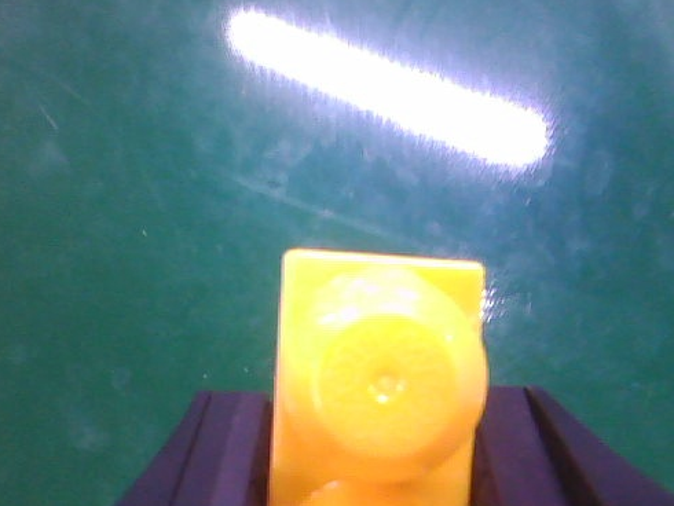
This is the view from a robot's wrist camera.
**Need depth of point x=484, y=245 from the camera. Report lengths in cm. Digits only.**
31.3

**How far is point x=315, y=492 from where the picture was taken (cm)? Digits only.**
10.0

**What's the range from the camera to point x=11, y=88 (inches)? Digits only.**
12.8

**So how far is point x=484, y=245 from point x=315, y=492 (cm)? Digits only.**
22.8

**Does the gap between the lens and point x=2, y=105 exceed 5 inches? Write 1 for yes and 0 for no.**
1

